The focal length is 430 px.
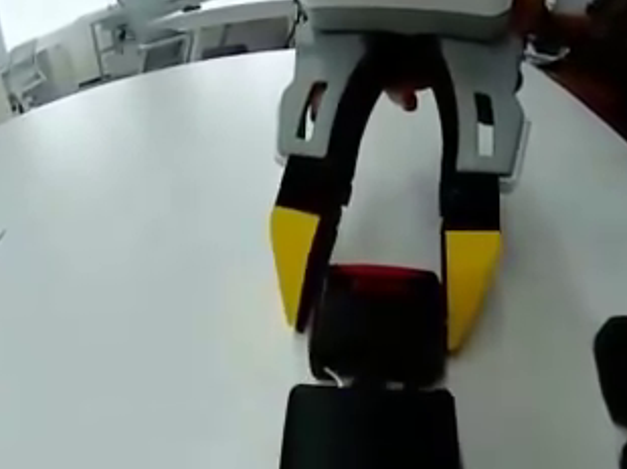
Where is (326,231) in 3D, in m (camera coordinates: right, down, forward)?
(0.005, -0.001, 0.171)

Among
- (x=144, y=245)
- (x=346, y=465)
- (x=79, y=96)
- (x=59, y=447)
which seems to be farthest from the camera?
(x=79, y=96)

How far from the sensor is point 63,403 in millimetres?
156

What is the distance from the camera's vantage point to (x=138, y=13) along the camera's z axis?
174.7cm

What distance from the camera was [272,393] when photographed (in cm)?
15.3

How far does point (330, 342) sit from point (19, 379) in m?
0.159

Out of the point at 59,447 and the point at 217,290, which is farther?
the point at 217,290

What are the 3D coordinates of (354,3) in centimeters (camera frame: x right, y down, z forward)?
(1.3, -8.9, 14.4)

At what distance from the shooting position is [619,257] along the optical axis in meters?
0.203

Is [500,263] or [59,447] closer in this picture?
[59,447]

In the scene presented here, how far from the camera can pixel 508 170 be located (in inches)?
5.84

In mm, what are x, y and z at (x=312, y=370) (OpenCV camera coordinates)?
(-1, 51, 153)

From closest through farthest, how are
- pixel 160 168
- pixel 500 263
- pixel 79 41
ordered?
pixel 500 263
pixel 160 168
pixel 79 41

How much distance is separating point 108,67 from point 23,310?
3856 millimetres

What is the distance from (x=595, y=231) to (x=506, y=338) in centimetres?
11.9

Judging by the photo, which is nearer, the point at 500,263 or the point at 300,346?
the point at 300,346

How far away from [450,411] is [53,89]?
3.977 meters

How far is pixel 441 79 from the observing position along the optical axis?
17.0 centimetres

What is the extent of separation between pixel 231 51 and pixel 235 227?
207.5 cm

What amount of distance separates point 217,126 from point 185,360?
0.842 feet

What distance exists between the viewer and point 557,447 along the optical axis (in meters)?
0.121

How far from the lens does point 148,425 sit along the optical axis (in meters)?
0.145

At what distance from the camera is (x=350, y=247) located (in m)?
0.217
